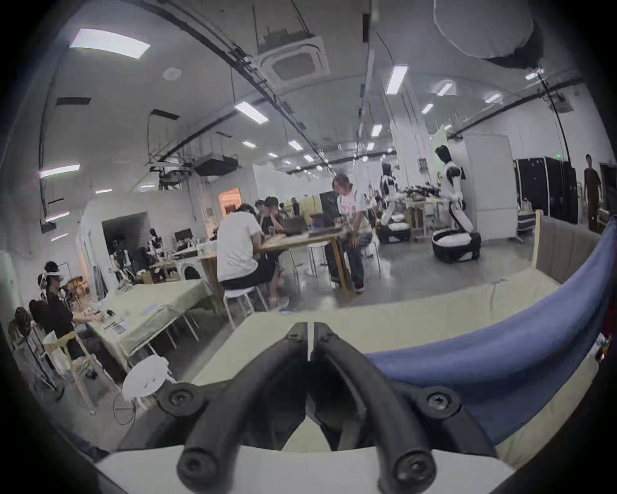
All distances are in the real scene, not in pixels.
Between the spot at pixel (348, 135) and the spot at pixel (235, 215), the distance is 782.8 cm.
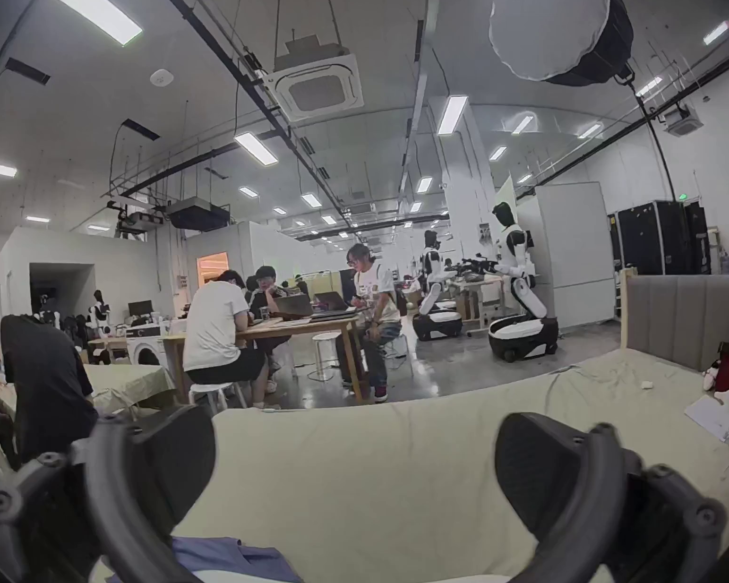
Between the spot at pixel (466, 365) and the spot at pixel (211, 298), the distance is 236.3 cm.
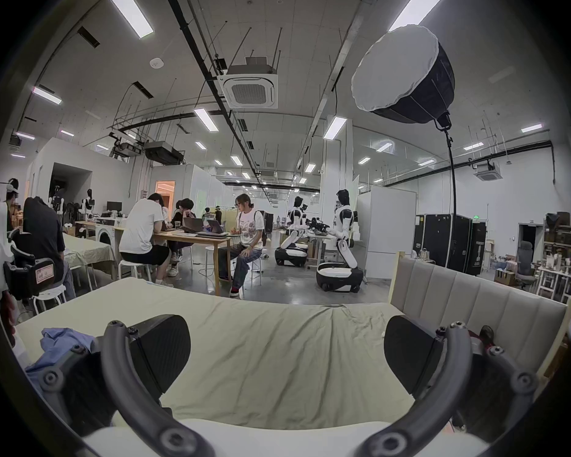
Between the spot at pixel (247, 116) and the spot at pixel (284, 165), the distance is 327.2 cm.
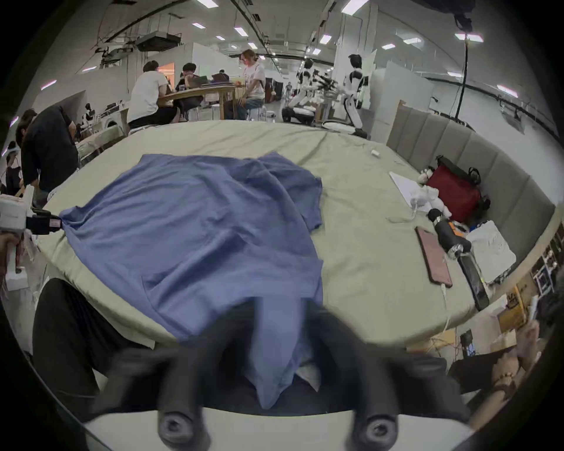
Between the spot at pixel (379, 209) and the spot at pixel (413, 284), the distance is 20.4 cm.
